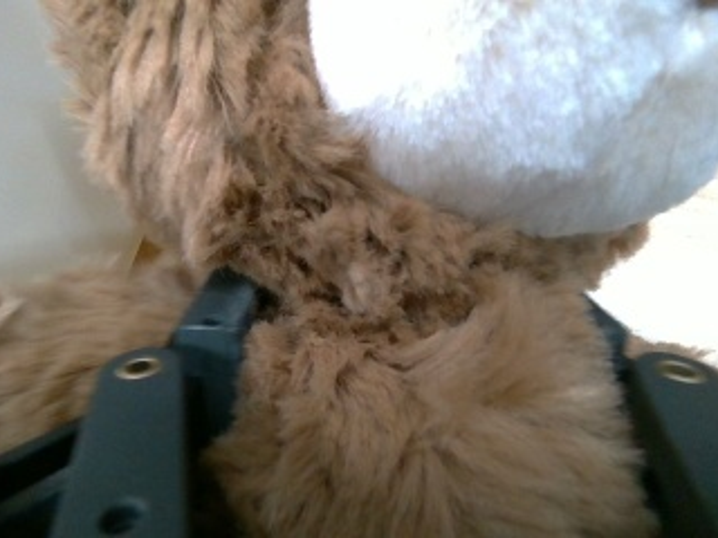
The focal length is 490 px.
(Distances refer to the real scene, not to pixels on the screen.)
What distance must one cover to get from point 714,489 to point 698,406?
0.051 ft

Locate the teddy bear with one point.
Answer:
[404, 370]

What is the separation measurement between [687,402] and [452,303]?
0.108 feet

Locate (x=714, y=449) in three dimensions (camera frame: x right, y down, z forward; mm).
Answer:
(40, 20, 56)

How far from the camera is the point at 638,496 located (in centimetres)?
6.0

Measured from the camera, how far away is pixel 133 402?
0.205ft

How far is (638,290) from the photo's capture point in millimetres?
144

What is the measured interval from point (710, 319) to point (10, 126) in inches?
7.02

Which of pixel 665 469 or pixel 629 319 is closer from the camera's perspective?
pixel 665 469

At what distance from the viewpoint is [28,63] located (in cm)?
9.5

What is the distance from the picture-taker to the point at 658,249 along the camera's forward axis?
0.146 m

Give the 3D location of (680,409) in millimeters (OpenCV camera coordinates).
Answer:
(41, 18, 63)

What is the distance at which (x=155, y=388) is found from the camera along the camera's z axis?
2.56 inches

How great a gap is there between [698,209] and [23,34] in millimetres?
180

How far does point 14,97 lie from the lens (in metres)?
0.093

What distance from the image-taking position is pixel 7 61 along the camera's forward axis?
0.297 ft

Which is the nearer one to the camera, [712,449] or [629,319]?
[712,449]
